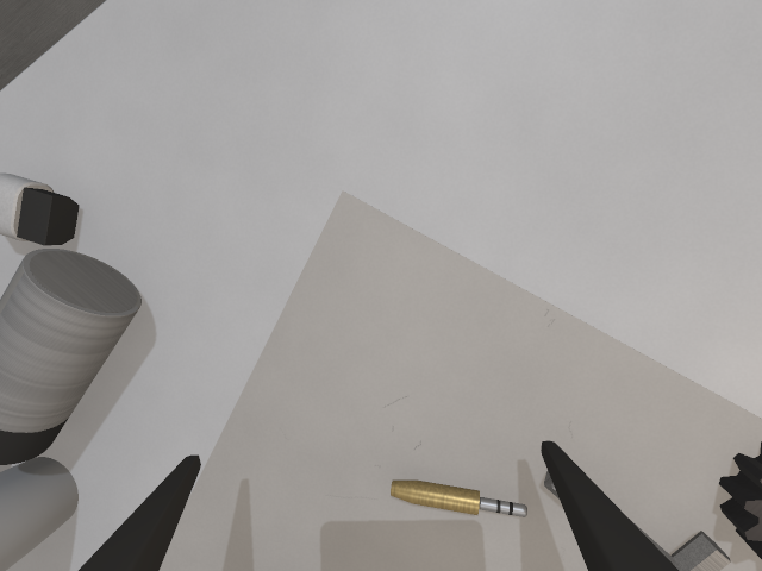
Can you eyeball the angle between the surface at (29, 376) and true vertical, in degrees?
Roughly 56°

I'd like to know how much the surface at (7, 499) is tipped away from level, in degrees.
Roughly 87°

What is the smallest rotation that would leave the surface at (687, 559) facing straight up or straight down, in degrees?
Roughly 60°

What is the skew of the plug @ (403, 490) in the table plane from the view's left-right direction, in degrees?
Roughly 5°

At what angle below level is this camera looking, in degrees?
Roughly 78°

